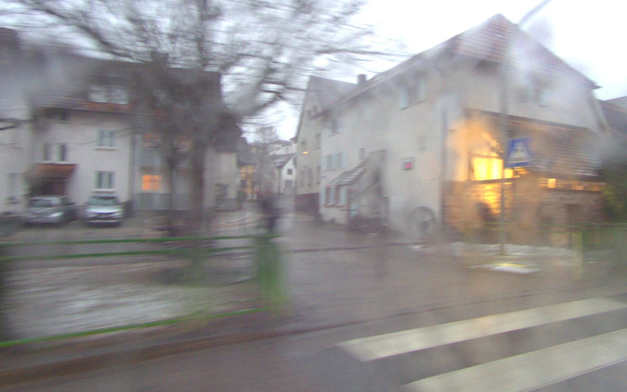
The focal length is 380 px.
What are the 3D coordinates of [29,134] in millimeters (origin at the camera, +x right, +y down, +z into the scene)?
(-17570, -3620, 23747)

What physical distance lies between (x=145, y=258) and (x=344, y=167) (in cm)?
1697

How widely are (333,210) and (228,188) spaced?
49.2 ft

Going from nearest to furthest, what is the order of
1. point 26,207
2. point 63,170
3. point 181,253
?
point 181,253
point 26,207
point 63,170

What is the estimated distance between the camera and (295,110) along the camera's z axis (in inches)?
390

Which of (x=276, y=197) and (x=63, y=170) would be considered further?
(x=63, y=170)

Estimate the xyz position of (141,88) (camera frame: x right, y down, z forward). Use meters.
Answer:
(-2.92, -1.75, 6.50)

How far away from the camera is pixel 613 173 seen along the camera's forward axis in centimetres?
1425

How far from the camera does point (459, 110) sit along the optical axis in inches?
631

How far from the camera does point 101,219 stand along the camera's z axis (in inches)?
799

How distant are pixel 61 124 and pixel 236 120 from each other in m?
22.6

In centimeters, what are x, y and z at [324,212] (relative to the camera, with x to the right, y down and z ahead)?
(76, 110, 2662)

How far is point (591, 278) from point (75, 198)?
27.0 m

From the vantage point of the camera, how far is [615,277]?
7313 millimetres

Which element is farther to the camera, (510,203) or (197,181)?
(510,203)

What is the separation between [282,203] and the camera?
7153mm

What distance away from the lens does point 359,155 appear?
23.9 meters

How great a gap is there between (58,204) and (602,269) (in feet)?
74.7

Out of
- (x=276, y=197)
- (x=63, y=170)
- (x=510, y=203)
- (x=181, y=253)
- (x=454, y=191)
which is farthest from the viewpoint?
(x=63, y=170)

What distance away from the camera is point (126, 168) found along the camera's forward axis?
25.5m

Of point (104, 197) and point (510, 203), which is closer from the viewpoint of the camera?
point (510, 203)

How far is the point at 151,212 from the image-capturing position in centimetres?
2592

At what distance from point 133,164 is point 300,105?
19851 millimetres
